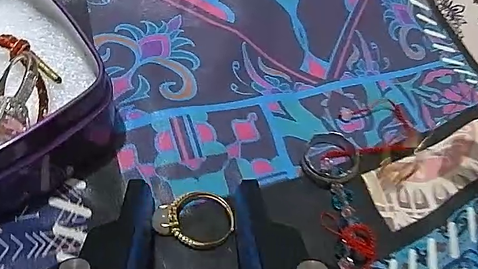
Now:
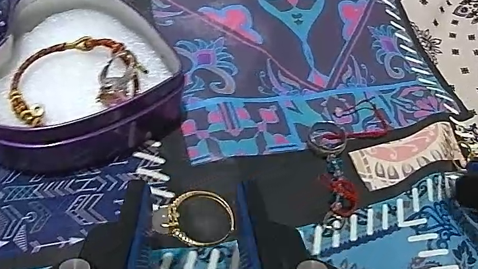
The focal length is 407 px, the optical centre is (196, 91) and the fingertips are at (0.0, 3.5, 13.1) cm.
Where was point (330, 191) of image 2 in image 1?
[337, 240]
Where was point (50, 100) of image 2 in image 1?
out of view
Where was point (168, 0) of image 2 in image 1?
out of view
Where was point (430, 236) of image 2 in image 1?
out of view
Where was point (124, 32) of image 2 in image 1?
[35, 22]
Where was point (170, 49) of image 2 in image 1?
[87, 45]
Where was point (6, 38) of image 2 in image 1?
out of view
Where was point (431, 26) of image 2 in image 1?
out of view
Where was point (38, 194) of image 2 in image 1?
out of view
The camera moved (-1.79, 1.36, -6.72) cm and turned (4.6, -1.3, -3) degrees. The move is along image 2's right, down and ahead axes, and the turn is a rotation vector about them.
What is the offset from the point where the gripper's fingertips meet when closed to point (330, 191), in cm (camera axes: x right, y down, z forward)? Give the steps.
In image 1: (337, 240)
Lens distortion: large, but it mostly cancels out here
Without the rotation = (337, 240) rotated by (-4.6, 1.3, 3) degrees = (343, 288)
Parallax in y = 288 - 191 = 97 px
Pixels from centre = 288 - 91 = 197 px
Depth = (focal length * move down - pixels from centre * move ahead) / parallax = (407 * 1.36 - 197 * (-6.72)) / 97 = (553.52 - (-1323.84)) / 97 = 1877.36 / 97 = 19.4 cm
Right of the camera ~ 6.8 cm
Down from the camera ~ 5.0 cm
From the fingertips = (right, down, depth) - fingertips = (6.8, 5.0, 19.4) - (0.0, 3.5, 13.1) = (6.8, 1.5, 6.3) cm
If I closed now, would that point be between the fingertips? no
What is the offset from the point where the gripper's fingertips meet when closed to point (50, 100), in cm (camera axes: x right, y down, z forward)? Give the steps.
In image 1: out of view, so can't triangulate
Depth ~ 17.5 cm
Right of the camera ~ -6.6 cm
Down from the camera ~ 0.4 cm
From the fingertips = (right, down, depth) - fingertips = (-6.6, 0.4, 17.5) - (0.0, 3.5, 13.1) = (-6.6, -3.1, 4.4) cm
If I closed now, would that point be between the fingertips? no
